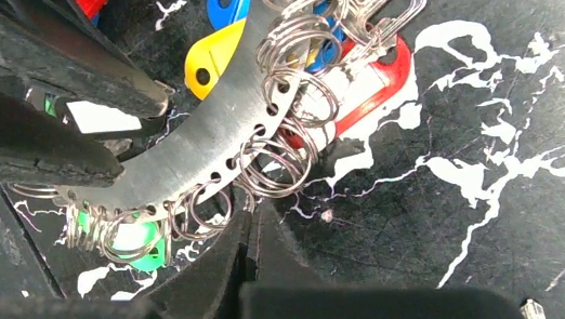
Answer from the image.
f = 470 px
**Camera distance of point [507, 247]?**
138 mm.

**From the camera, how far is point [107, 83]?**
108 mm.

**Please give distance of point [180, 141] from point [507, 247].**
111 mm.

